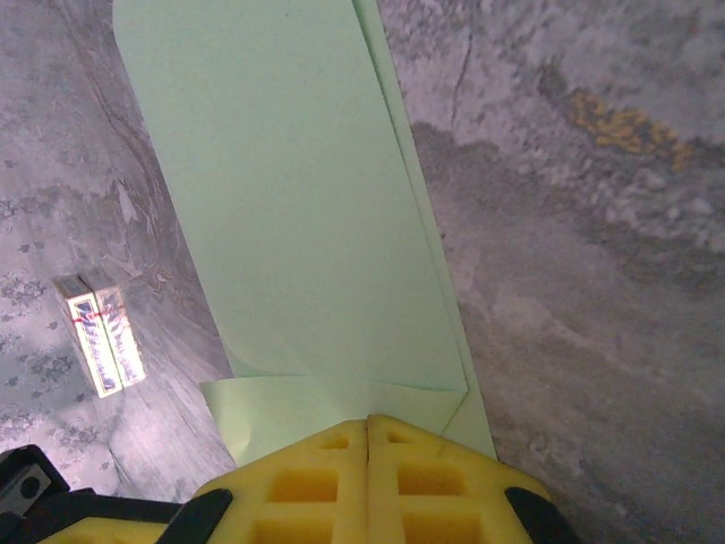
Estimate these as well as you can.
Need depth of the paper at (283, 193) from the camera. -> The paper at (283, 193) appears at a camera distance of 9.4 centimetres.
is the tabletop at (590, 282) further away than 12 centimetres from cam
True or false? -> false
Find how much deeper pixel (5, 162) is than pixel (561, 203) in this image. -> Relative to the camera, pixel (5, 162) is deeper than pixel (561, 203) by 53.1 centimetres.
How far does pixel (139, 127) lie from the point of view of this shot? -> Seen from the camera, pixel (139, 127) lies at a depth of 15.0 centimetres.
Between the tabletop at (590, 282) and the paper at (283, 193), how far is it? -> Measured point to point, the paper at (283, 193) and the tabletop at (590, 282) are 6.3 centimetres apart.
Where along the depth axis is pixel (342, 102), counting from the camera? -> The camera's distance to pixel (342, 102) comes out to 7.2 centimetres.
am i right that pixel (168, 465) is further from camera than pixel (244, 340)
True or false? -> true
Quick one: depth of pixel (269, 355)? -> Looking through the camera, pixel (269, 355) is about 12.4 centimetres away.
